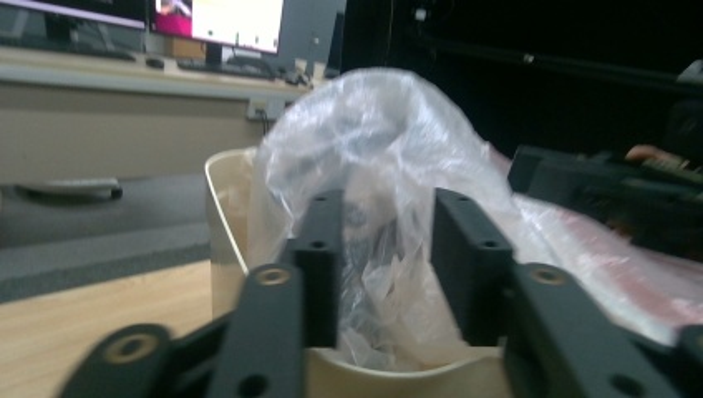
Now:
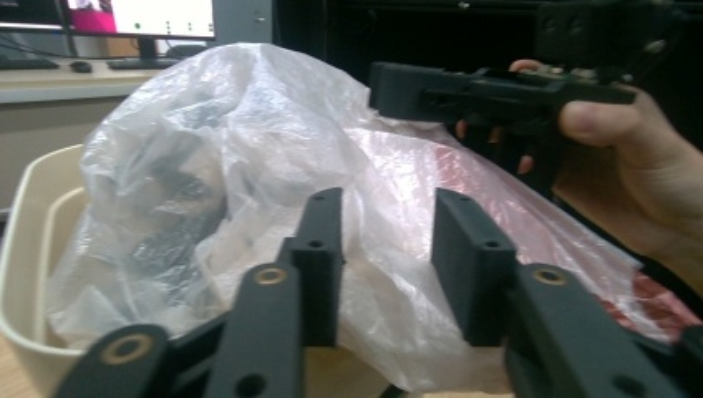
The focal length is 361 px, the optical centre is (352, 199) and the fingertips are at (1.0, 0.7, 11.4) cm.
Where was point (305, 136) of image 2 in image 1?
[473, 174]
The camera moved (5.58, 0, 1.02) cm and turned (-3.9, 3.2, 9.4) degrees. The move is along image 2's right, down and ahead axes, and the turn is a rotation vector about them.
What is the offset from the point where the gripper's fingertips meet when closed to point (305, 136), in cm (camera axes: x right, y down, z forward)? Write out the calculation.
Match in image 1: (473, 174)
Lens distortion: small
With the camera's turn undone = (473, 174) rotated by (3.9, -3.2, -9.4) degrees = (444, 132)
Shift in x = 444 - 305 = 139 px
Pixels from centre = 444 - 352 = 92 px
Depth = (focal length * move right - pixels from centre * move ahead) / shift = (361 * 5.58 - 92 * 1.02) / 139 = (2014.38 - 93.84) / 139 = 1920.54 / 139 = 13.8 cm
Right of the camera = (x - centre x) * depth / focal length = (305 - 352) * 13.8 / 361 = -1.8 cm
Down from the camera = (y - centre y) * depth / focal length = (136 - 199) * 13.8 / 361 = -2.4 cm
Offset = (right, down, depth) - fingertips = (-1.8, -2.4, 13.8) - (1.0, 0.7, 11.4) = (-2.8, -3.1, 2.4) cm
Would closing now pinch that exact spot? no
